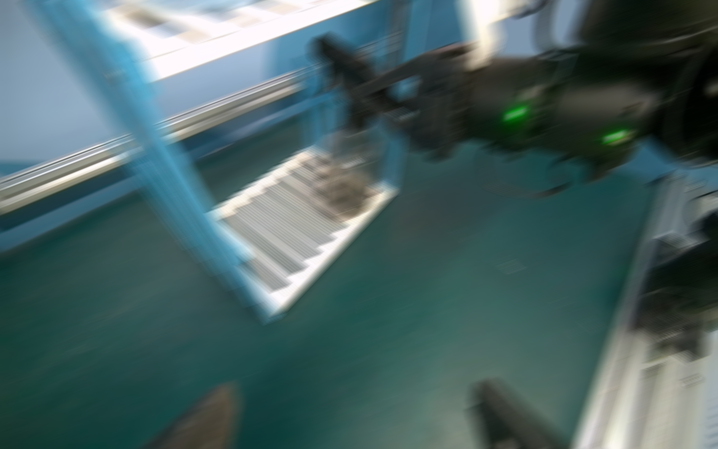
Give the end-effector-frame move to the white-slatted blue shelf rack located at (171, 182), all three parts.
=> 0.127m to the left / 0.042m up / 0.108m forward
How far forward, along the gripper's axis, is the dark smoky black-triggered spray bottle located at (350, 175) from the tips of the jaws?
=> 0.268m
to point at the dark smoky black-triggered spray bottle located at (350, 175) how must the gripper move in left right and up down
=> 0.006m to the left / 0.007m up
